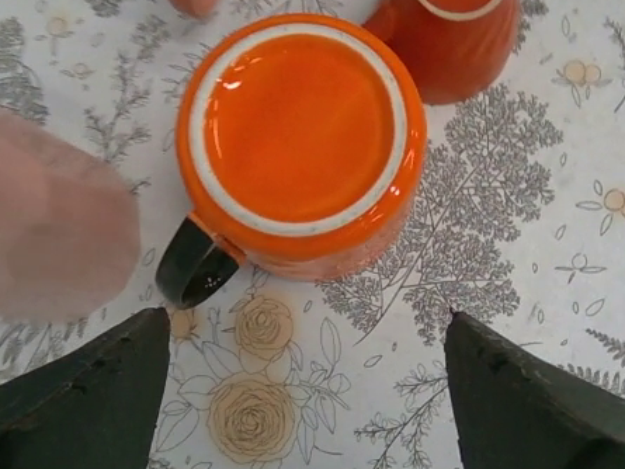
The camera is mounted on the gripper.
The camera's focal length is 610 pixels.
What's the straight-line gap from fingertip to the orange mug at (302, 141), in m? Tell me briefly. Distance is 0.068 metres.
